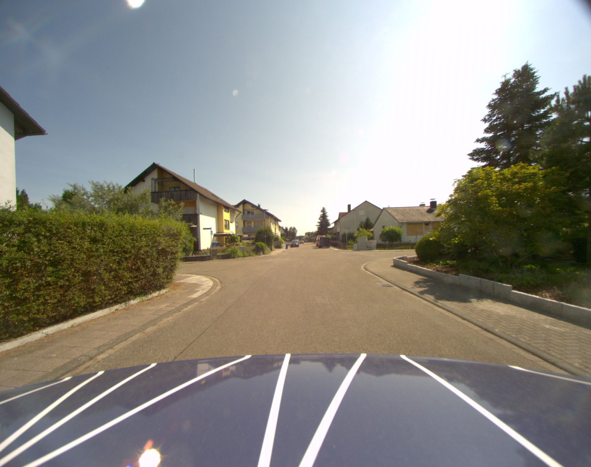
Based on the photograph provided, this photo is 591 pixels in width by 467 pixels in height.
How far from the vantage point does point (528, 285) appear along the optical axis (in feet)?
17.8

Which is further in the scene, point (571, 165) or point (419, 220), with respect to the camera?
point (419, 220)

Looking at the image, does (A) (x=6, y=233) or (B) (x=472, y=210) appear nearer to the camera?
(A) (x=6, y=233)

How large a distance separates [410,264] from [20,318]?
1283cm

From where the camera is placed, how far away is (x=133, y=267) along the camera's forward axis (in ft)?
17.9

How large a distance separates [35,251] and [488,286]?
9.90 meters

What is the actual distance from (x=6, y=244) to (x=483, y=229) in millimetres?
10632

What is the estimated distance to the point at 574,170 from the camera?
788cm

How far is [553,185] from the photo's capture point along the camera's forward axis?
700cm

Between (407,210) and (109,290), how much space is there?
120ft

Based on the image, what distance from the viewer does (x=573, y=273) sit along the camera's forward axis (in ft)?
23.1

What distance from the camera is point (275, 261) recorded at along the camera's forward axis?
697 inches

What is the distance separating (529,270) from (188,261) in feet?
73.5

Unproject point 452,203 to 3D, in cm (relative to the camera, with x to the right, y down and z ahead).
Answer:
(528, -98, 779)

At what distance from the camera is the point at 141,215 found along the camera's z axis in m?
7.86

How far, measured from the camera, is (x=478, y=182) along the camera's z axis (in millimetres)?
7654

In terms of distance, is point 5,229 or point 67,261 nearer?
point 5,229

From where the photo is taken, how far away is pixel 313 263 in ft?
49.9

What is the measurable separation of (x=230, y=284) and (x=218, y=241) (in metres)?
22.1

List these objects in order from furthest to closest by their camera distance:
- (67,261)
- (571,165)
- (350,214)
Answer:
(350,214) → (571,165) → (67,261)

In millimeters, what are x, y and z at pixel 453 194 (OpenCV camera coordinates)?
(5744, -1407, 8441)

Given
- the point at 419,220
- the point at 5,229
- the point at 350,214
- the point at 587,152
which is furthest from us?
the point at 350,214

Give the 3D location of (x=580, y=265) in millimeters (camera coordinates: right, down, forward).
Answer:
(10388, 1178, 8491)
